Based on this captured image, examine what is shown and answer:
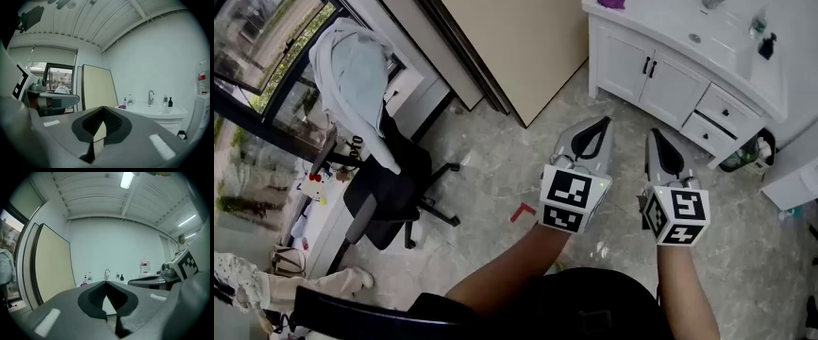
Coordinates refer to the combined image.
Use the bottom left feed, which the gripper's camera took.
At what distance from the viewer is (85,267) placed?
1.22 metres

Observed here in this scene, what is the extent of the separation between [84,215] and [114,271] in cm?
202.3

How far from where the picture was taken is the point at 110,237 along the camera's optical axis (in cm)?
140.9

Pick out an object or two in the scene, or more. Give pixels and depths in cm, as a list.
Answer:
- dispenser (85, 279): 88.4 cm

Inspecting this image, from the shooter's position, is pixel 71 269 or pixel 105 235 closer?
pixel 71 269

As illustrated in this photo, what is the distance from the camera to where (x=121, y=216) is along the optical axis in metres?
1.41

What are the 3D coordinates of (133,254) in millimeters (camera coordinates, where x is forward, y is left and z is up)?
(1366, -842, 42)

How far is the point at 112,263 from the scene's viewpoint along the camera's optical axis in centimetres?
128.3

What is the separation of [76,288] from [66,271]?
50.52 inches

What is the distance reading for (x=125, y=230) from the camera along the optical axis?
1.50 m

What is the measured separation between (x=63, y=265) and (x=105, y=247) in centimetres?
113.5

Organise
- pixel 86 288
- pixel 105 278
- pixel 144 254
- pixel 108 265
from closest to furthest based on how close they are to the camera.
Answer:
1. pixel 86 288
2. pixel 105 278
3. pixel 108 265
4. pixel 144 254

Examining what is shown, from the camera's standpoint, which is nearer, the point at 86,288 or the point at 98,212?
the point at 86,288

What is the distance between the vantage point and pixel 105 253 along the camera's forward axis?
1.32 meters

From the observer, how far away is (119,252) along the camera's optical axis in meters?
1.35

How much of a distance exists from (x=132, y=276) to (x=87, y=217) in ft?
8.16

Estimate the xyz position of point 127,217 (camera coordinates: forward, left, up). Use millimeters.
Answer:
(1422, -798, 1399)

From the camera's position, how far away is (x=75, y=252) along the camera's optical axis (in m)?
1.27
